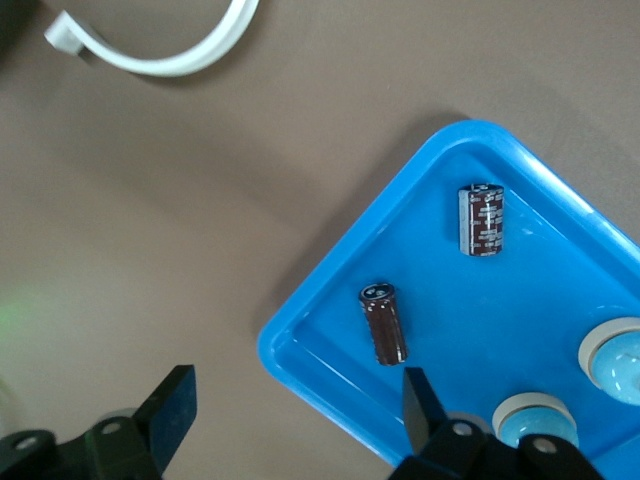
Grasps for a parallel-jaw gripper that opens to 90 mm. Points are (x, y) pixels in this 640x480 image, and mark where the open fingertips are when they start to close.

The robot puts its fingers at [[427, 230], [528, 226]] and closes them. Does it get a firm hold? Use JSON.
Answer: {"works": true}

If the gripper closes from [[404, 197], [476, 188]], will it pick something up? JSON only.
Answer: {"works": false, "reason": "finger_hits_object"}

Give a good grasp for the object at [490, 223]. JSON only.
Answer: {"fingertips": [[441, 217], [513, 211]]}

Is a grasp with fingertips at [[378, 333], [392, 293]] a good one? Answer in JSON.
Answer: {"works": false, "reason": "too_narrow"}

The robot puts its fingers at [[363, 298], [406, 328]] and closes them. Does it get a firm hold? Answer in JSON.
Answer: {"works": false, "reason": "too_narrow"}

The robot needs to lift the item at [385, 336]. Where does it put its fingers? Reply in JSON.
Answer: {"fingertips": [[358, 322], [414, 312]]}

